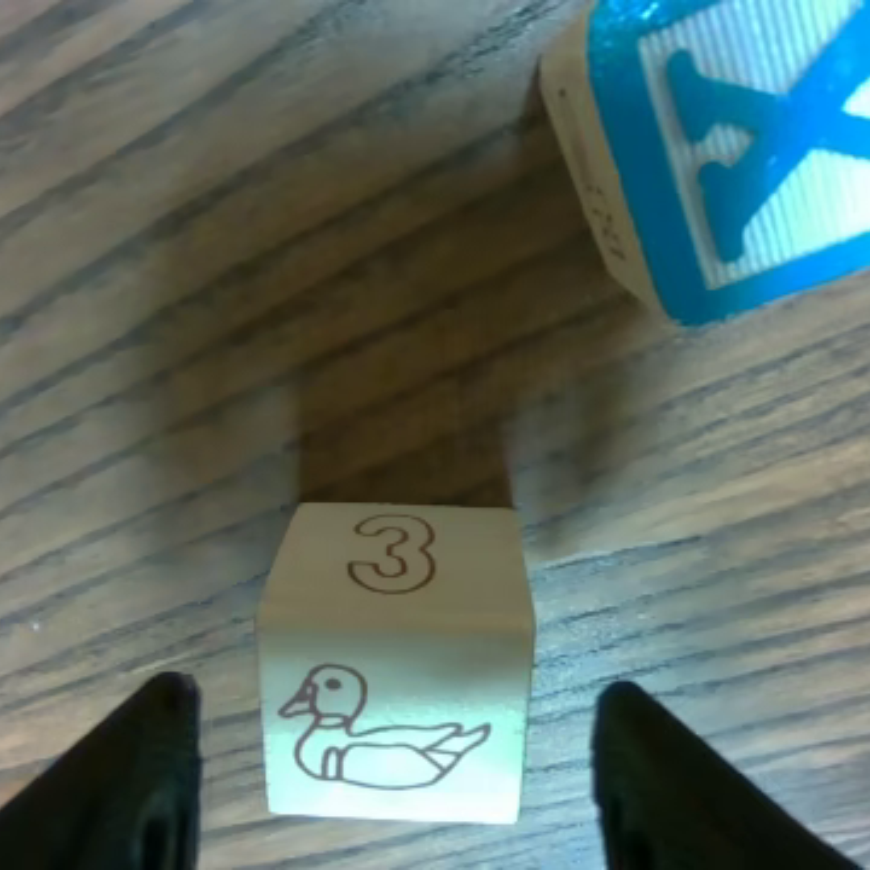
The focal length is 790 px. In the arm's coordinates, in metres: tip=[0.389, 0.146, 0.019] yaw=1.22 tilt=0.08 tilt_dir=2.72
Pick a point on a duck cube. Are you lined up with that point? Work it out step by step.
Duck cube: pixel (395, 665)
Where the gripper would land: (417, 719)
Offset right in the image ≈ -0.003 m
Offset up in the image ≈ 0.012 m
Image right, in the arm's axes = (cos(yaw), sin(yaw)) = (cos(1.22), sin(1.22)) = (0.344, 0.939)
Image up, in the arm's axes = (-sin(yaw), cos(yaw)) = (-0.939, 0.344)
Move = offset right × image right + offset up × image up = -0.003 × (0.344, 0.939) + 0.012 × (-0.939, 0.344) = (-0.012, 0.001) m
Goal = tip + move = (0.389, 0.146) + (-0.012, 0.001) = (0.377, 0.147) m
Length of the move = √((-0.012)² + 0.001²) = 0.012 m
Lined up (within 0.02 m)? 0.012 < 0.02, so yes
